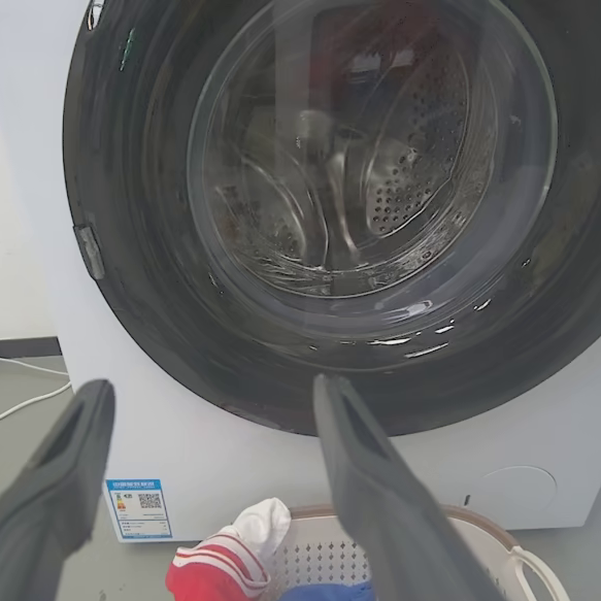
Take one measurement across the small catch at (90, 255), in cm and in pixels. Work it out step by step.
True size: about 4.8 cm
Edge pixels: (81, 225), (99, 280)
Size in pixels = sqrt((99 - 81)^2 + (280 - 225)^2) = 58 px
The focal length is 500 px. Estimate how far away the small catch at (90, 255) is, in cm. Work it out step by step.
Distance = focal length * true size / size in pixels = 500 * 4.8 / 58 = 41.4 cm
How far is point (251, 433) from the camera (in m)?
0.57
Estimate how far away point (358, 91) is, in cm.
42.9
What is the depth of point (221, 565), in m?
0.48
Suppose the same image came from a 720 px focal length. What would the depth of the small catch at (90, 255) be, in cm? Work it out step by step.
Distance = focal length * true size / size in pixels = 720 * 4.8 / 58 = 59.6 cm
